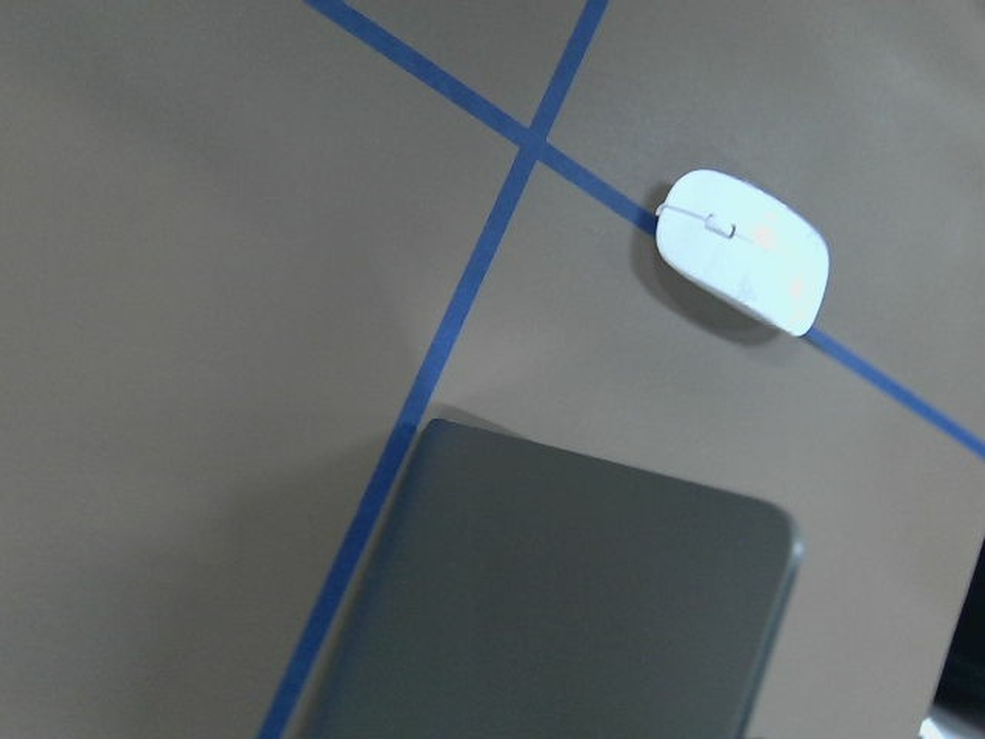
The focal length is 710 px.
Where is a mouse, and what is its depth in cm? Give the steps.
Location: (730, 237)
Endpoints: (717, 295), (775, 198)
Size in pixels = √((775 − 717)² + (295 − 198)²) = 113 px
True size ≈ 5.9 cm
Depth = focal length × true size ÷ size in pixels = 710 × 5.9 ÷ 113 = 37.1 cm
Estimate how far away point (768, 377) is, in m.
0.389
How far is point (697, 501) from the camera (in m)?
0.156
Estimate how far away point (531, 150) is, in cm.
33.2
